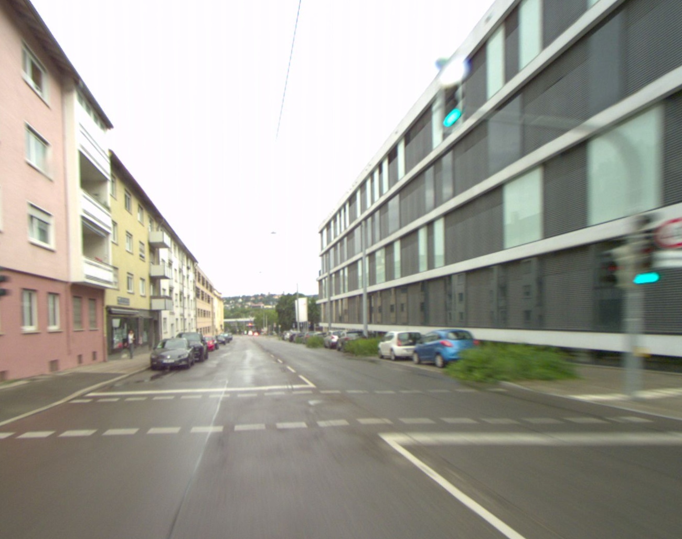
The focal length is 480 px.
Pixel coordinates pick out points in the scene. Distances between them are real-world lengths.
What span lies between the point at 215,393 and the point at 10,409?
201 inches

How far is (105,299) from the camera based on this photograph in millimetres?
23342

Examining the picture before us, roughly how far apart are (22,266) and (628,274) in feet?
53.8

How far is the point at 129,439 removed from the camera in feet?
22.8

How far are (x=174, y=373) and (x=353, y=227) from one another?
36.0 meters

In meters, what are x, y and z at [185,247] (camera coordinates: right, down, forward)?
(-19.83, -2.85, 58.16)

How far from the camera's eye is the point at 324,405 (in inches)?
409

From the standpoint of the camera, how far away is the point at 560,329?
2015cm

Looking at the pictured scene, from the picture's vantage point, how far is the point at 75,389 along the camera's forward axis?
12536 millimetres

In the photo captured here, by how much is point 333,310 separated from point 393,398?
5533cm

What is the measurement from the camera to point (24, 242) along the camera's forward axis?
47.8 ft

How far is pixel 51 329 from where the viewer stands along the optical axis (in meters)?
16.6

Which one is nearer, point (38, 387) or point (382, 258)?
point (38, 387)

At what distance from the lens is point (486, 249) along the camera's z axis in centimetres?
2608

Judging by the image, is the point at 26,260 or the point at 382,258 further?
the point at 382,258

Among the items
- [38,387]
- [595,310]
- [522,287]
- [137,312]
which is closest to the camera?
[38,387]

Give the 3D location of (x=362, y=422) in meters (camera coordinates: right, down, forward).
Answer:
(0.32, 2.72, 8.49)

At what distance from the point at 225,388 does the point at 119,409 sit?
3858 millimetres

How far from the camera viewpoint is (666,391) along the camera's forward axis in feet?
40.6

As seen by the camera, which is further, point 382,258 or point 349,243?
point 349,243

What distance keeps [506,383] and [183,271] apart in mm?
49402

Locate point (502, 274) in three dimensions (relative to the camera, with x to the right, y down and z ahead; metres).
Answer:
(7.11, 0.39, 24.31)

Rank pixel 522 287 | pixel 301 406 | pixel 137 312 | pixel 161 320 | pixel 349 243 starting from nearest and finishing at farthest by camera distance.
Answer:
1. pixel 301 406
2. pixel 522 287
3. pixel 137 312
4. pixel 161 320
5. pixel 349 243
